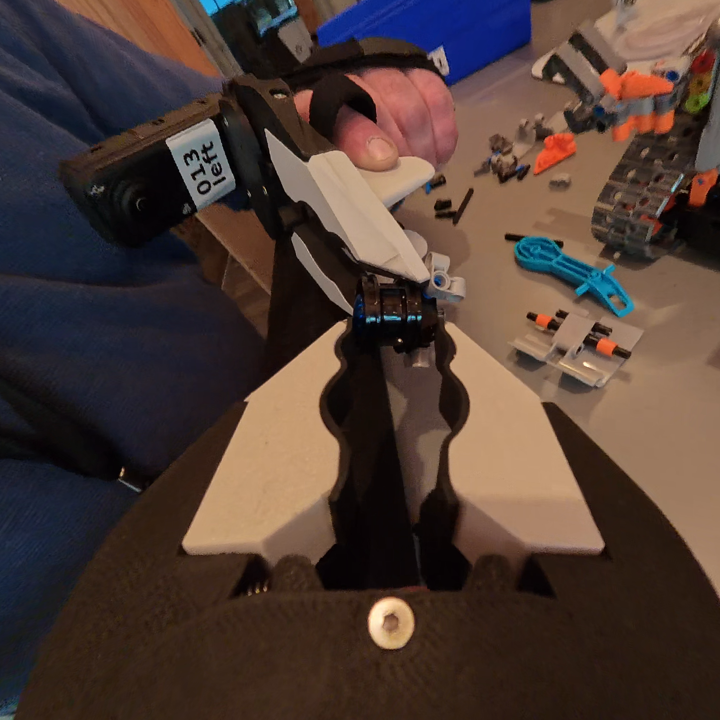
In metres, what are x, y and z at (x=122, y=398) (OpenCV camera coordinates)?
(-0.137, 0.023, 0.239)

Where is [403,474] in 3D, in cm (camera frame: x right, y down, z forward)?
(2.7, 6.8, 22.5)

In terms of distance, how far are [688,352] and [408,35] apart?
0.503 metres

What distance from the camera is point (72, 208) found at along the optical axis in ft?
0.833

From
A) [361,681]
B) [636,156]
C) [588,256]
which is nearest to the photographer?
[361,681]

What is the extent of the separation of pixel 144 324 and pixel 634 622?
0.283 metres

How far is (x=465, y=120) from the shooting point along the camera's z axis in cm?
44.1

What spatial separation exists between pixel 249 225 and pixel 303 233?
76.5cm

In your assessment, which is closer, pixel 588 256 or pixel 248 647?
pixel 248 647

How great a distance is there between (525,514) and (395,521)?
0.467 ft

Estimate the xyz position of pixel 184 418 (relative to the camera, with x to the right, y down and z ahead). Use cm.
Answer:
(-11.3, 3.8, 26.2)

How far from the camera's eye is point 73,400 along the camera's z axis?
0.223 metres

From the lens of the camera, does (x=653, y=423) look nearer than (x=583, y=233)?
Yes

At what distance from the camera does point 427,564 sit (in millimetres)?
189

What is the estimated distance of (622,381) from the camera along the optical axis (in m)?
0.192

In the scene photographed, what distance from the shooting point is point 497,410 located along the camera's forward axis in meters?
0.087

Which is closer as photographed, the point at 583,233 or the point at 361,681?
the point at 361,681

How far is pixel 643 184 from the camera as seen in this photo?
201mm

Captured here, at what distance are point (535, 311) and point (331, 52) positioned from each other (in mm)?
187

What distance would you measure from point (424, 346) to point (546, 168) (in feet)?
0.918

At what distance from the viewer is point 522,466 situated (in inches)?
2.89

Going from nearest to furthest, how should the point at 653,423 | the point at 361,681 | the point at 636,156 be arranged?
the point at 361,681 < the point at 653,423 < the point at 636,156

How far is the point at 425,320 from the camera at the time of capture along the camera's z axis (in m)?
0.134
